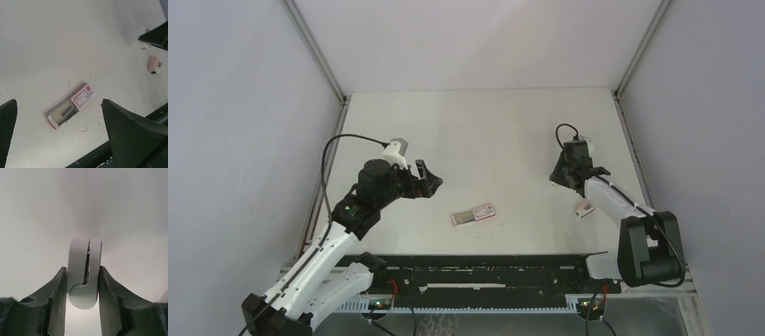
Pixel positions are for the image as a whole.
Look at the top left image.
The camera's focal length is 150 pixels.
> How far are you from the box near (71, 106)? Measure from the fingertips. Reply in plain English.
8.7 inches from the fingertips.
